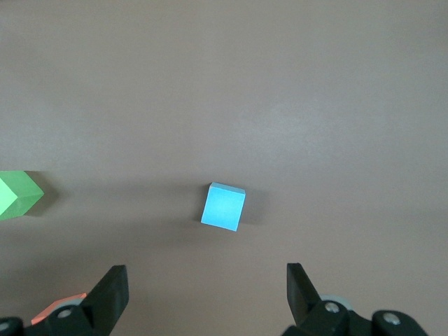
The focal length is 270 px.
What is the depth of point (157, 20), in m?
0.47
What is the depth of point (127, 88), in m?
0.48
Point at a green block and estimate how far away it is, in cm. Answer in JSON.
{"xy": [19, 192], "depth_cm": 45.2}
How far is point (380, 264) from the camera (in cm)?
47.5
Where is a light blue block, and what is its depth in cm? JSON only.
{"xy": [222, 209], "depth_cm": 42.7}
